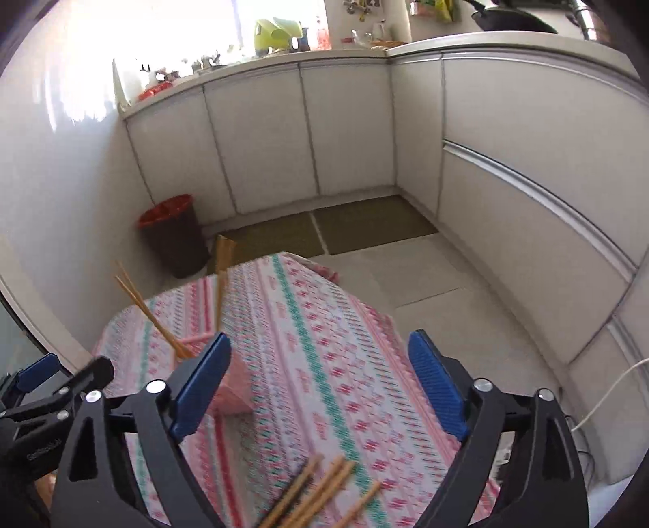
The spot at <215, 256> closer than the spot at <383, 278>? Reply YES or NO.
NO

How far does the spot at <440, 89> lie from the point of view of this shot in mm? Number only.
605

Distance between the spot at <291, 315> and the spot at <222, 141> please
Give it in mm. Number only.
881

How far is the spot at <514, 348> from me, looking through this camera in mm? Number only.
534

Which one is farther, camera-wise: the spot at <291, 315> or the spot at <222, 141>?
spot at <222, 141>

